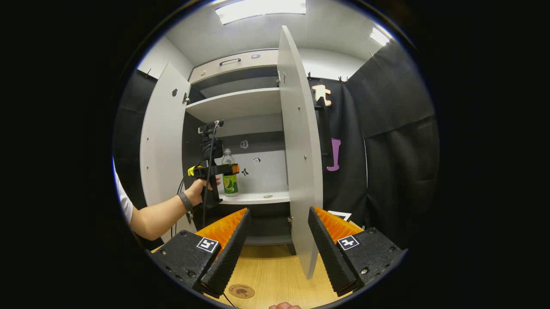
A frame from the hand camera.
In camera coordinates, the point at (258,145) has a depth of 31 in.
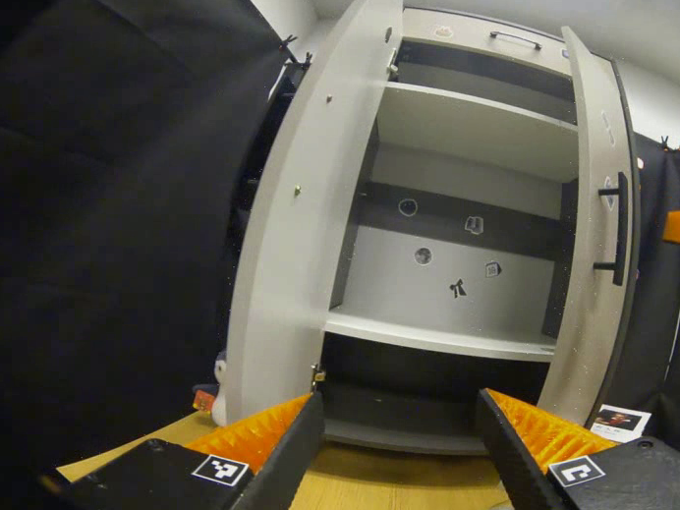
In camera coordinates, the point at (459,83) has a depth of 22 in.
